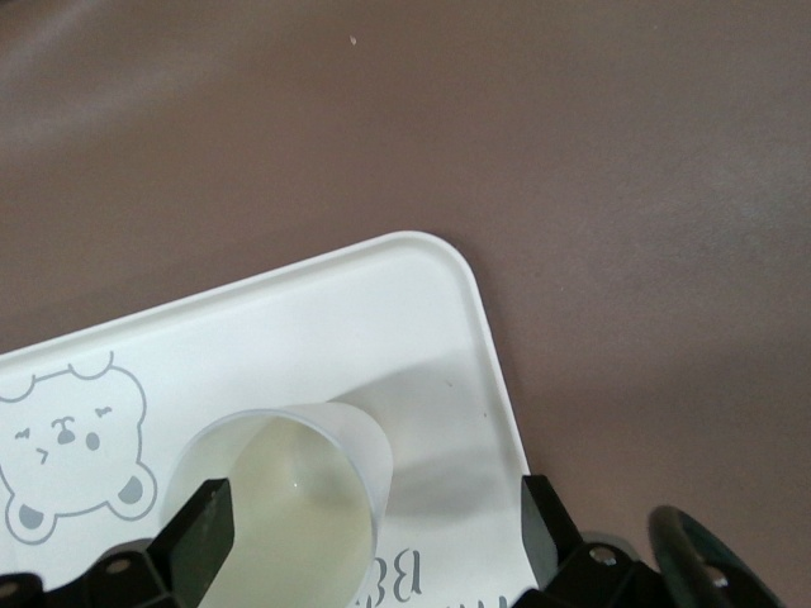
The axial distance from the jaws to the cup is 7.4 cm.
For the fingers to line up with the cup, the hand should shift 3.8 cm left.
